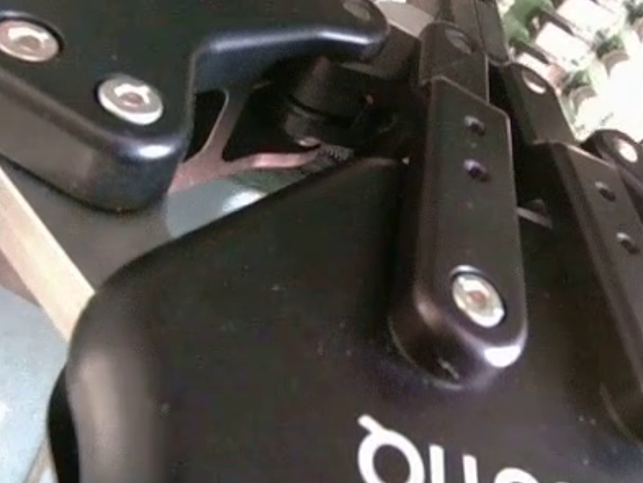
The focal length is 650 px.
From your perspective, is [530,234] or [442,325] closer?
[442,325]

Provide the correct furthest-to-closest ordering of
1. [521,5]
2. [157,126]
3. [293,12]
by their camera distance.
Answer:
[521,5], [293,12], [157,126]

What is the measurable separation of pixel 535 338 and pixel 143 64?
5.5 centimetres

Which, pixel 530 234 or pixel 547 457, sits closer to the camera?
pixel 547 457

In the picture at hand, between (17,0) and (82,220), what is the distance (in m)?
0.027

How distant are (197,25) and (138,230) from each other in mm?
30

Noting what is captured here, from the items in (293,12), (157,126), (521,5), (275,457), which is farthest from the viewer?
(521,5)

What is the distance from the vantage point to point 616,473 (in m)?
0.061

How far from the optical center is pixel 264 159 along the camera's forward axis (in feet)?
0.343

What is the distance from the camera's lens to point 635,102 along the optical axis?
0.188 meters

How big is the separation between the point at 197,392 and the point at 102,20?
0.163 ft

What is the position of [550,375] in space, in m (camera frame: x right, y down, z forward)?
(0.024, 0.014, 0.067)

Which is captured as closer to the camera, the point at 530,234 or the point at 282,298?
the point at 282,298

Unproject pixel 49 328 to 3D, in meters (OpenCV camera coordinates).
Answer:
(-0.065, 0.021, 0.162)

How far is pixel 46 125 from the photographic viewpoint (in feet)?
0.224

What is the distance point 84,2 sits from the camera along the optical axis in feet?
0.266

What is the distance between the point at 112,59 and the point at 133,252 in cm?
2.3

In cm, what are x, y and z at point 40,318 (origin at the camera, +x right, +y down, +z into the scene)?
(-6.8, 1.9, 16.3)

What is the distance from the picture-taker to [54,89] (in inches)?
2.73

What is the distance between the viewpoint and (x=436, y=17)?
0.132 m

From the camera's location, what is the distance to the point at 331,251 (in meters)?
0.070

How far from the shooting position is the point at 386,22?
10.9 centimetres
